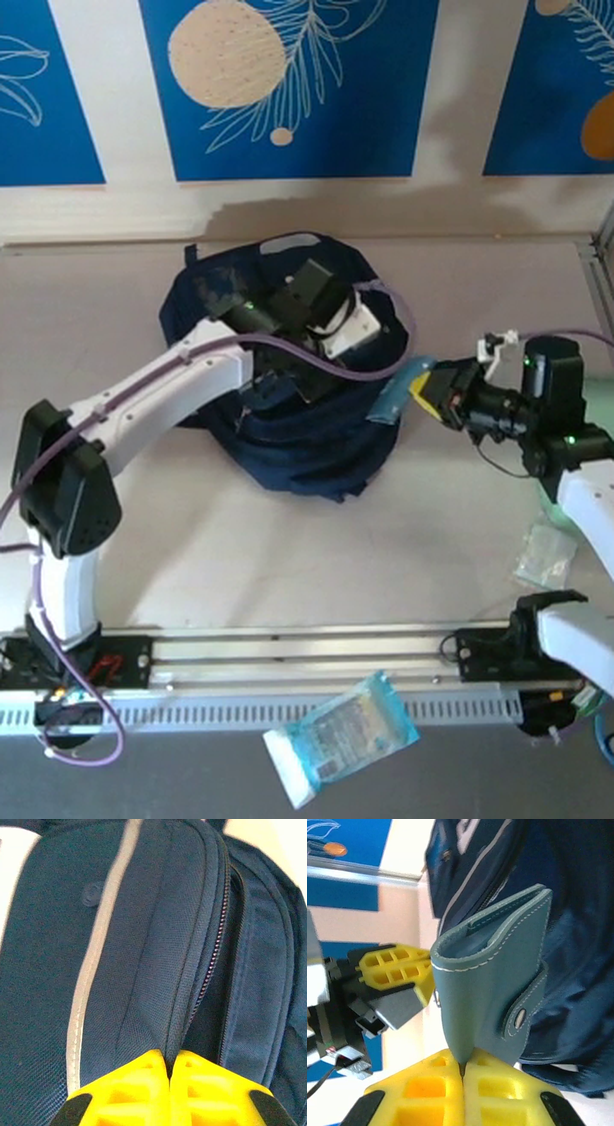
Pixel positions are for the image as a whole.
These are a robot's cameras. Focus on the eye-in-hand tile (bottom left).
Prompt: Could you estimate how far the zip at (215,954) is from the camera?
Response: 99 millimeters.

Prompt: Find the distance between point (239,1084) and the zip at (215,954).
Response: 50 millimeters.

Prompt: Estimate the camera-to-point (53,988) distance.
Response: 154 millimeters.

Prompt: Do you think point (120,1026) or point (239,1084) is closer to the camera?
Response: Point (239,1084).

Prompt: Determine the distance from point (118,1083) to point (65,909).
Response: 128 millimeters.

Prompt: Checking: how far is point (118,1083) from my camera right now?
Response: 71 millimeters.

